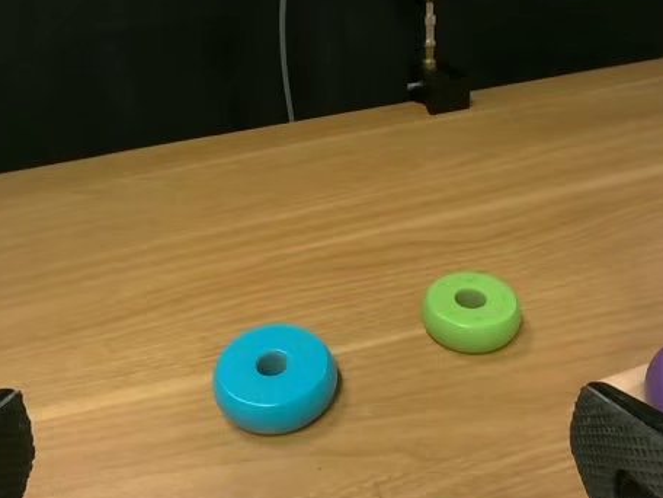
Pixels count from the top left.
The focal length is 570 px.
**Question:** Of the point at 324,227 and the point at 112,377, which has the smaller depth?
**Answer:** The point at 112,377

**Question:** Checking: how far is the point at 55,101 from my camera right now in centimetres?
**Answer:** 62.5 cm

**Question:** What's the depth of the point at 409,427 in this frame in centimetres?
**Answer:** 27.5 cm

